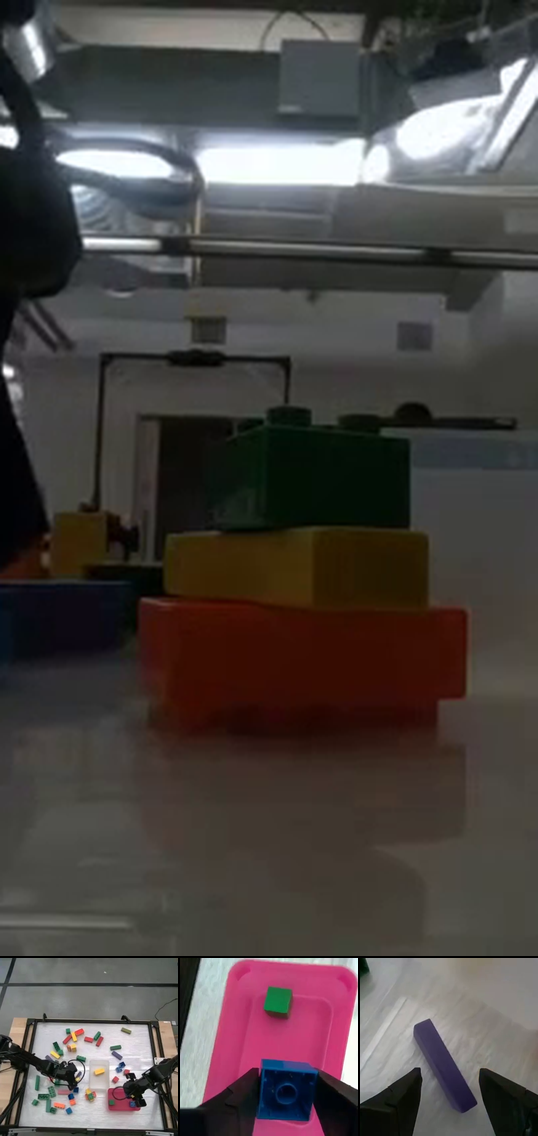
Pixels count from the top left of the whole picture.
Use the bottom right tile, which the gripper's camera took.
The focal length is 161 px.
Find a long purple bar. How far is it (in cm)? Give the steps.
Pixel: (441, 1071)
Opposite edges: (419, 1022), (467, 1110)
Size in pixels = sqrt((467 - 419)**2 + (1110 - 1022)**2) = 100 px
Actual size ~ 7.7 cm
Depth = focal length * actual size / size in pixels = 161 * 7.7 / 100 = 12.4 cm
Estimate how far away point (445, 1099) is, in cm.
14.1
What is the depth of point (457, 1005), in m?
0.16
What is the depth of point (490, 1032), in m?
0.16
